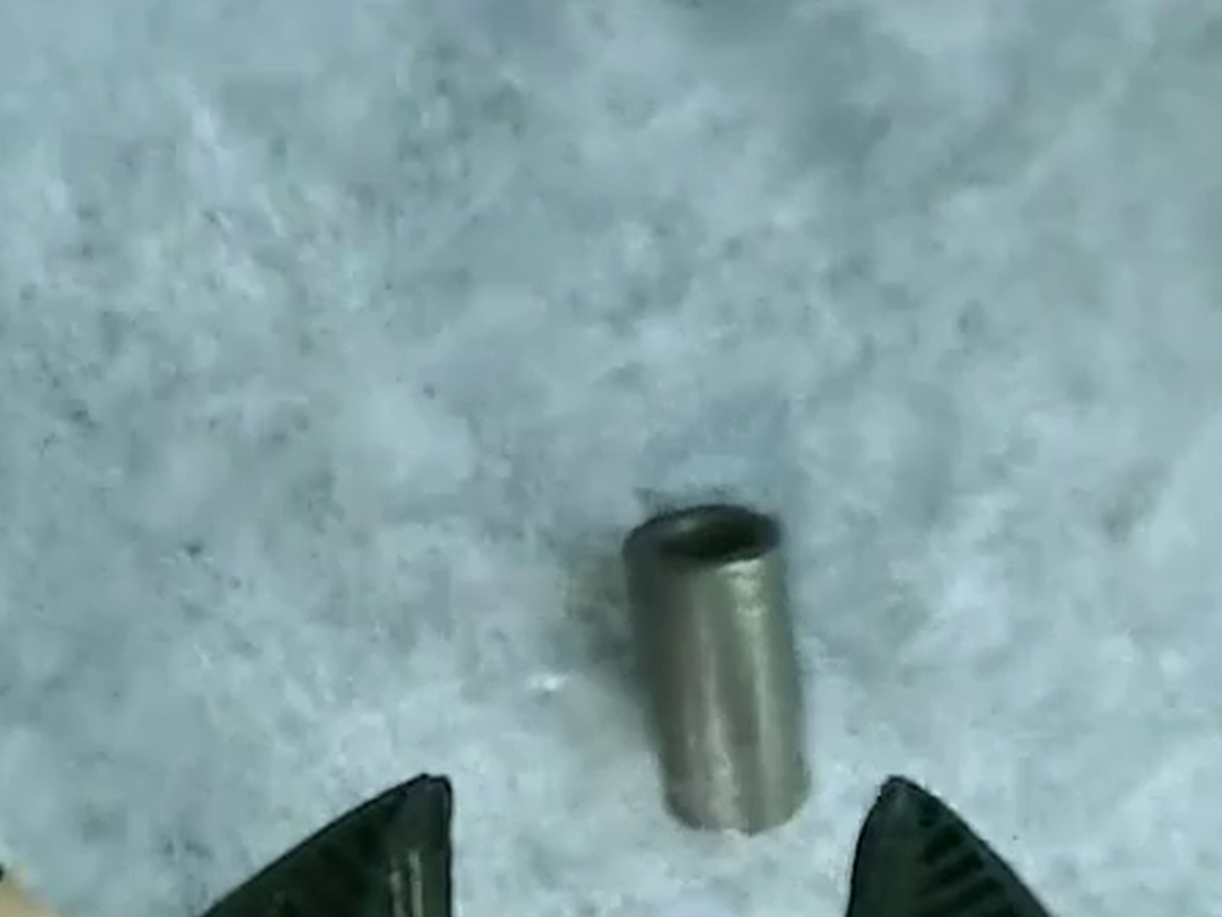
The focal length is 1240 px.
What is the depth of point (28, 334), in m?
0.138
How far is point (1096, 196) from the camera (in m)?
0.124
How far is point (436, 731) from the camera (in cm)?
15.7
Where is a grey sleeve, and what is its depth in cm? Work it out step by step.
Position in the image: (719, 662)
Endpoints: (697, 504), (738, 830)
Size in pixels = sqrt((738 - 697)^2 + (830 - 504)^2) = 329 px
True size ≈ 3.7 cm
Depth = focal length * true size / size in pixels = 1240 * 3.7 / 329 = 13.9 cm
